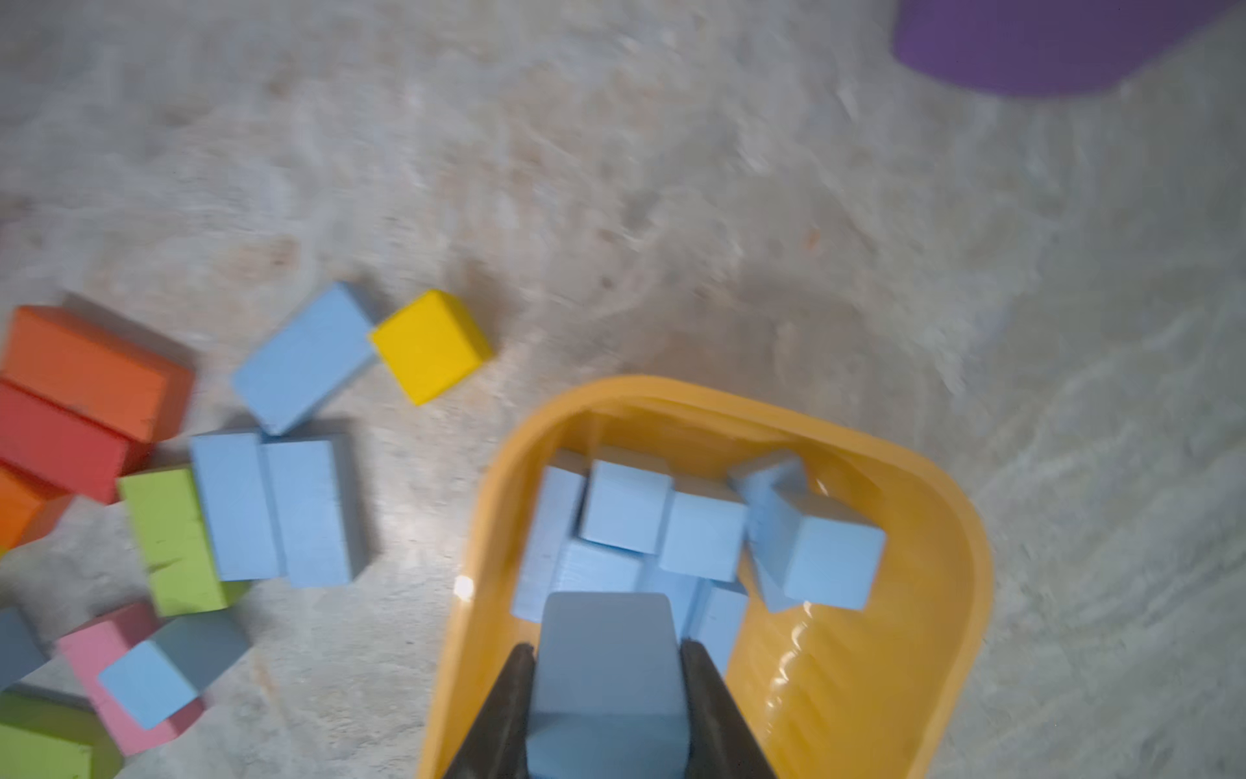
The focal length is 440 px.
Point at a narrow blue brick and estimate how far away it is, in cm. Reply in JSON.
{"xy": [317, 352], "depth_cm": 17.6}
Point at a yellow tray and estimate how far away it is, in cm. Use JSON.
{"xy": [845, 683], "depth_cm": 18.2}
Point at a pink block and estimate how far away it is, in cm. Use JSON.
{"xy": [93, 647], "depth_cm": 19.6}
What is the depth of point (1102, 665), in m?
0.215
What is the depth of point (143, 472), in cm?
19.6
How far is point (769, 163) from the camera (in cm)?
18.0
